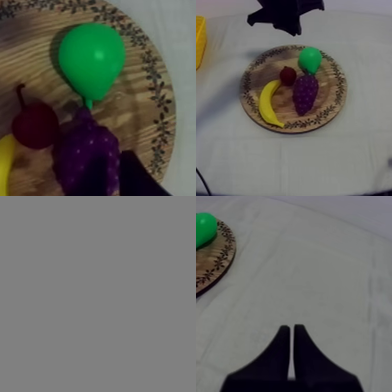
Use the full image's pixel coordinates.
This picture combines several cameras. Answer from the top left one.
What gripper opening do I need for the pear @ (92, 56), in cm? 7.1
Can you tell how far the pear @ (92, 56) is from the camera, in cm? 27.5
